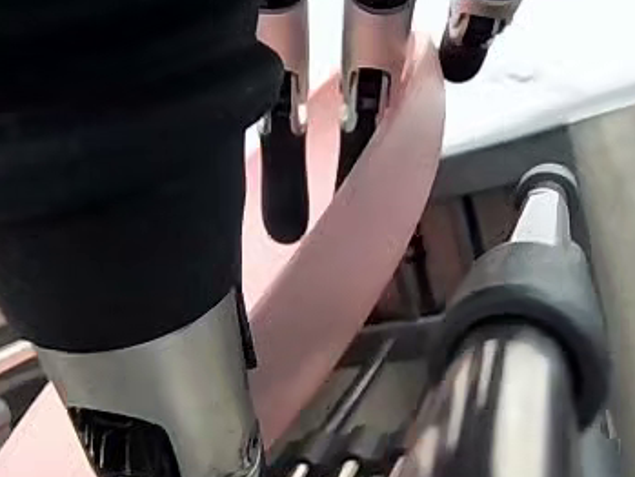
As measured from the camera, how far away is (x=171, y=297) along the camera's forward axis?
2.49 inches

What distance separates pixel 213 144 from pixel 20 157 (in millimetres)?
17

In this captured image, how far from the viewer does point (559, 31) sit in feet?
1.130

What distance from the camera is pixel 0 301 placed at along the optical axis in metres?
0.064

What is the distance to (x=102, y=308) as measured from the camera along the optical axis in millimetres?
61

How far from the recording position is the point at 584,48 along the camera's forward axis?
341 millimetres

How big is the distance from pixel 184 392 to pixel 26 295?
0.076 feet

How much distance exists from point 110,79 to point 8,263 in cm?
2.4

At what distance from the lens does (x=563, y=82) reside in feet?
1.141

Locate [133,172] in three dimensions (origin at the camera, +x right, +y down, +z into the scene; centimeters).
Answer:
(-1.7, -0.6, 5.1)

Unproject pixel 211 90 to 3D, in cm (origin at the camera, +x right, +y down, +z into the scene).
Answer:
(-1.0, -1.4, 5.2)

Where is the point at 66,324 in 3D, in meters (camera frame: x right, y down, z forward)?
(-0.029, 0.010, 0.063)

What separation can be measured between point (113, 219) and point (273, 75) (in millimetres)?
23

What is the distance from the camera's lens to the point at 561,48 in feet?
1.133

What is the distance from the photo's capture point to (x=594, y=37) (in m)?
0.338

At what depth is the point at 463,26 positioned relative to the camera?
137 mm
